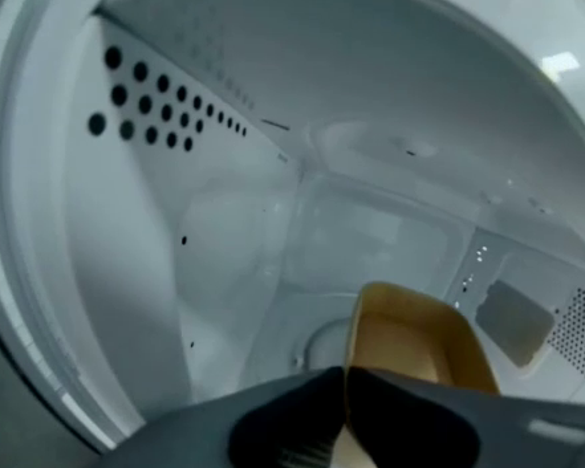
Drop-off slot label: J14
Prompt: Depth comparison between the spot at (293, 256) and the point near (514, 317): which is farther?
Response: The spot at (293, 256)

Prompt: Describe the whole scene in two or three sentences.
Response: The view is a wide-angle look into a white, box-like cavity, probably a microwave, with dark vent holes on the left wall and a grey rectangular panel on the right. A tan container with rounded corners is at the lower centre, with the gripper's dark fingertips at its near end. A curved white rim frames the left and top of the view.

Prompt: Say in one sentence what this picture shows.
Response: A gripper with dark fingers holds a tan, open container inside a white cavity that looks like a microwave interior.

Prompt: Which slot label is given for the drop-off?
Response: The drop-off slot is J14.

